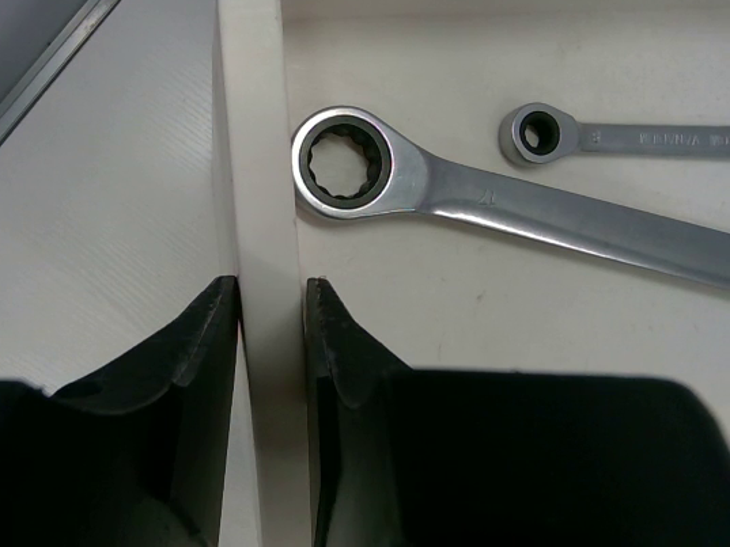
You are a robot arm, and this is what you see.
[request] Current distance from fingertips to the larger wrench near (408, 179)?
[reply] 50 millimetres, roughly.
